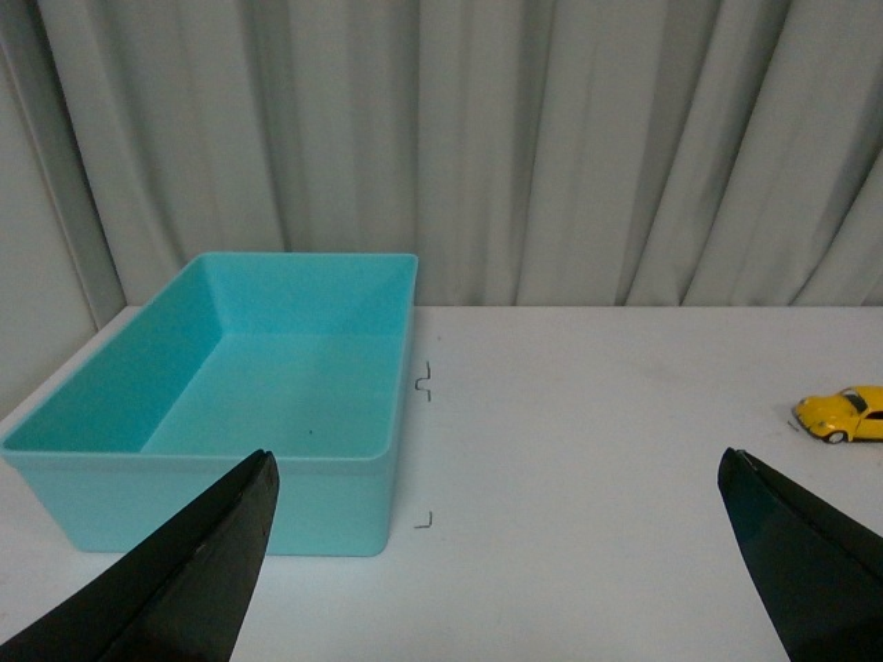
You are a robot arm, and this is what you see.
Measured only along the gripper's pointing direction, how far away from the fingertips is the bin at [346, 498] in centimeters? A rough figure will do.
~17 cm
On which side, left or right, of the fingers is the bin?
Left
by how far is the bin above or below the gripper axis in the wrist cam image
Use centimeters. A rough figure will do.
18 cm down
